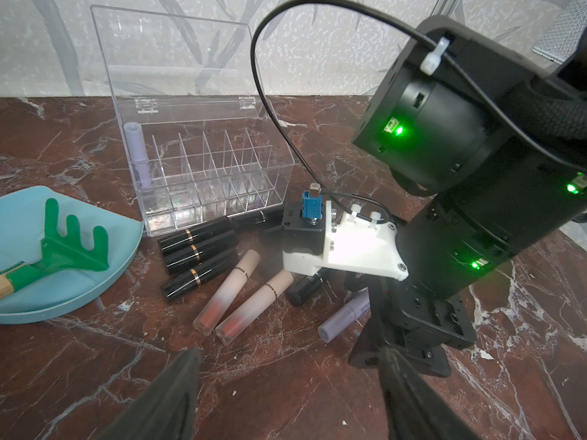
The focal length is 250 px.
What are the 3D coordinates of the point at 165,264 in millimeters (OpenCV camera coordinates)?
(-129, 42, 250)

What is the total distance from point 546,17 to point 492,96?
0.68 m

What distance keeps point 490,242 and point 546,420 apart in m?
0.26

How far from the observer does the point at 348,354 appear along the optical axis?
25.7 centimetres

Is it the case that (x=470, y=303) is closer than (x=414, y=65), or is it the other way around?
(x=414, y=65)

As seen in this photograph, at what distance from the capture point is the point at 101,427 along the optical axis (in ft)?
0.58

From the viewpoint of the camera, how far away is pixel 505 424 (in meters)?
0.26

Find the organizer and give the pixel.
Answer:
(201, 164)

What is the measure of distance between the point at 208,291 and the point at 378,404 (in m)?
0.19

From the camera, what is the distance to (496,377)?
0.28m

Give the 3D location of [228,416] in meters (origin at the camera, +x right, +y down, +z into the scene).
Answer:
(-0.052, 0.148, 0.201)

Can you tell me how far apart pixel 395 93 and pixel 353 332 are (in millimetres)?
227

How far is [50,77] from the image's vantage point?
1.296 feet

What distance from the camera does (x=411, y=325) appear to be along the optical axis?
0.17 m

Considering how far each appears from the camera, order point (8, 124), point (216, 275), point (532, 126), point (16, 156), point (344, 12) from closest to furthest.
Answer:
point (532, 126) → point (216, 275) → point (16, 156) → point (8, 124) → point (344, 12)

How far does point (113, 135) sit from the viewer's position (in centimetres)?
36.4

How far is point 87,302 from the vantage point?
217mm

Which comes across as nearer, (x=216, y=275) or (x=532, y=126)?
(x=532, y=126)
